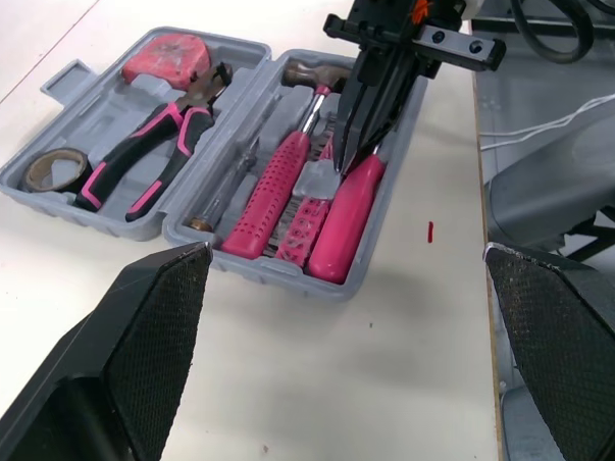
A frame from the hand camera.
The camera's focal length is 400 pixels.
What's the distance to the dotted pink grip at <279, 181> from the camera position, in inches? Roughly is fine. 10 inches
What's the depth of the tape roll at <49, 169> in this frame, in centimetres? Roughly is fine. 27 centimetres
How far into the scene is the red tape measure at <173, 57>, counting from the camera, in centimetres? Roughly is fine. 32 centimetres
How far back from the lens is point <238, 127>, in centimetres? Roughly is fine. 27 centimetres
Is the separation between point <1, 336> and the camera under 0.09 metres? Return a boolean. false
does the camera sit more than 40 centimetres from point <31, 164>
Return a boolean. false
